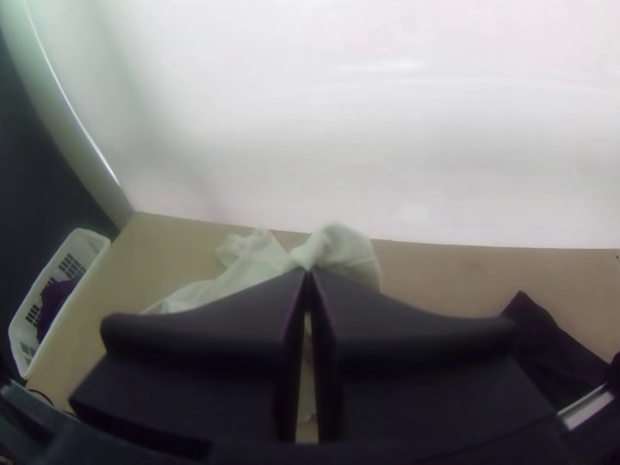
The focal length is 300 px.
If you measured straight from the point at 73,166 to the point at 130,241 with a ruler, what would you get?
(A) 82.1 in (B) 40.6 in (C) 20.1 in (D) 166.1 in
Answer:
B
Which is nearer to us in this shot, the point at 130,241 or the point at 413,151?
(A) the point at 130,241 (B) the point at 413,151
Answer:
B
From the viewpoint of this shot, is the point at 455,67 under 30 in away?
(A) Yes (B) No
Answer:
A
